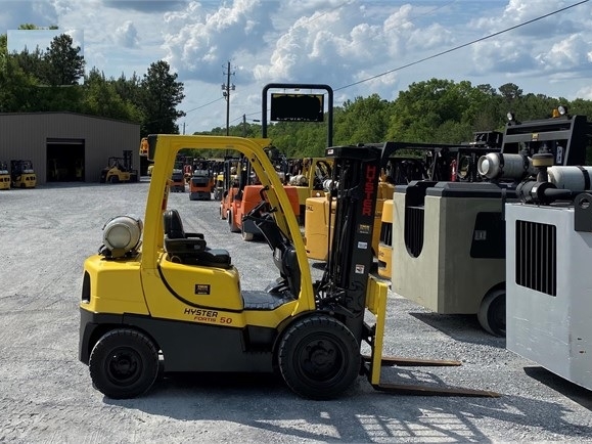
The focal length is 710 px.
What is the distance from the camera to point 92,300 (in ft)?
19.4

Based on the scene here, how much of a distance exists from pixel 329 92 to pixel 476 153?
10.7 feet

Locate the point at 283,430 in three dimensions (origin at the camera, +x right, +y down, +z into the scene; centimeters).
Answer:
(-9, 155, 530)

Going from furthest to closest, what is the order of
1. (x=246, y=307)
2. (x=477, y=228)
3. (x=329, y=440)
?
(x=477, y=228) > (x=246, y=307) > (x=329, y=440)

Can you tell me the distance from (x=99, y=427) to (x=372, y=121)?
2971 inches

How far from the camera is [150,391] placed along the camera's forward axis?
609cm

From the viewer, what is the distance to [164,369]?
6017 millimetres

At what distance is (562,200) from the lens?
20.9 feet

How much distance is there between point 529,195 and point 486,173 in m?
2.12

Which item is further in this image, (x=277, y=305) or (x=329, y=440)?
(x=277, y=305)

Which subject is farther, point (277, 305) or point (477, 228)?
point (477, 228)

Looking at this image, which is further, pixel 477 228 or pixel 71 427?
pixel 477 228

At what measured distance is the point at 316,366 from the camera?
19.4ft

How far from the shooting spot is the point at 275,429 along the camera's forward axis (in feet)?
17.5

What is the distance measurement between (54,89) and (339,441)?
80813 millimetres

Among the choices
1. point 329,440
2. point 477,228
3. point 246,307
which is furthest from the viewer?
point 477,228

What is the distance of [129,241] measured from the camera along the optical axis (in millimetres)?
6127

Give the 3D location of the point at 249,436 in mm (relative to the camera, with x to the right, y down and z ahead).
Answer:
(-335, 1560, 5177)

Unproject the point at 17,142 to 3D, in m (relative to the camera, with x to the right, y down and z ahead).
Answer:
(-21.22, -6.05, 54.09)

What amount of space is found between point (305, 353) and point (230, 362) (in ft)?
2.08

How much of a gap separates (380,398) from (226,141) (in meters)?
2.54

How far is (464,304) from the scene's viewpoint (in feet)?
27.3

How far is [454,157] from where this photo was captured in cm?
1261
